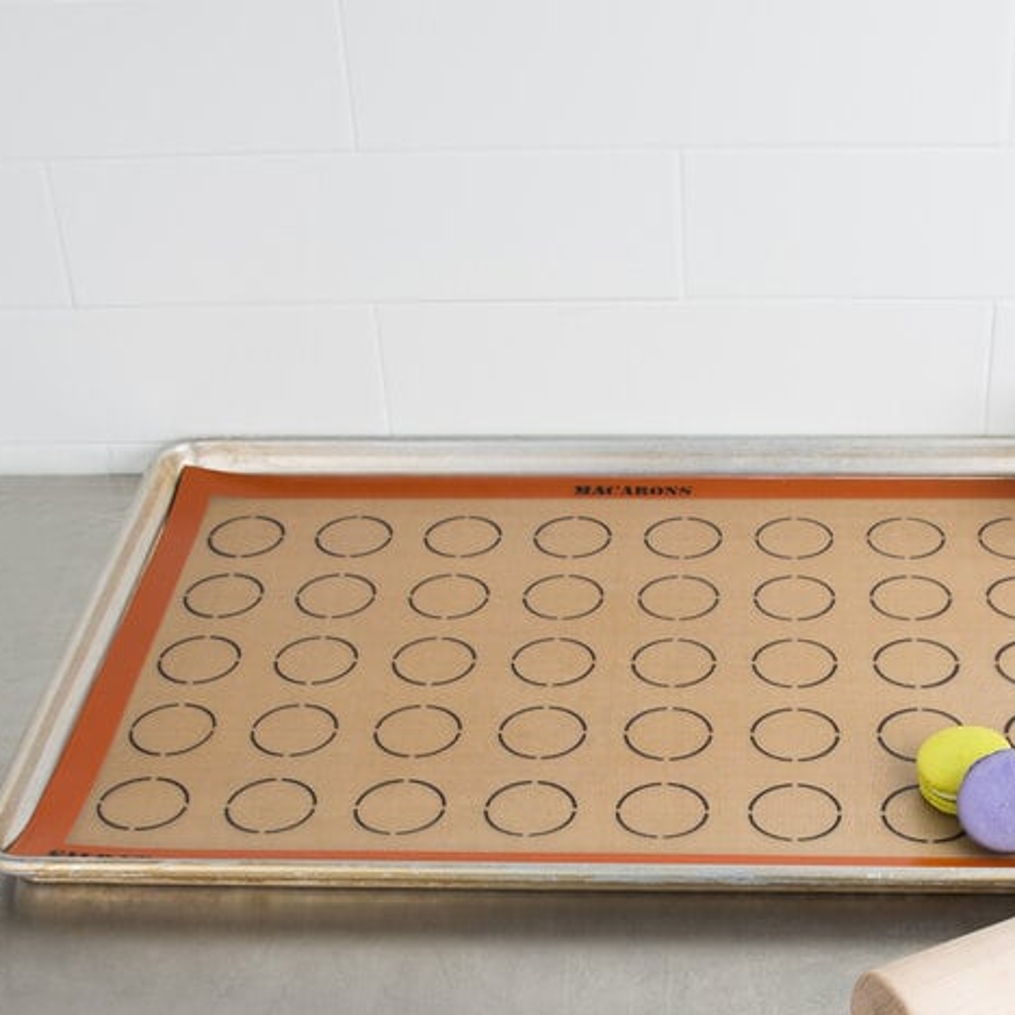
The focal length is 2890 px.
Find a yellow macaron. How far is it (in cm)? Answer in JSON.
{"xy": [953, 762], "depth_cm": 147.8}
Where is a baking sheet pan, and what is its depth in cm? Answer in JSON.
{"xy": [606, 664], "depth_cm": 160.0}
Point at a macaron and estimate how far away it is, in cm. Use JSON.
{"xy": [1009, 801], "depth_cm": 143.9}
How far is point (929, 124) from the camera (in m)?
1.645
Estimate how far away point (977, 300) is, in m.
1.702
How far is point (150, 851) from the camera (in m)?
1.496
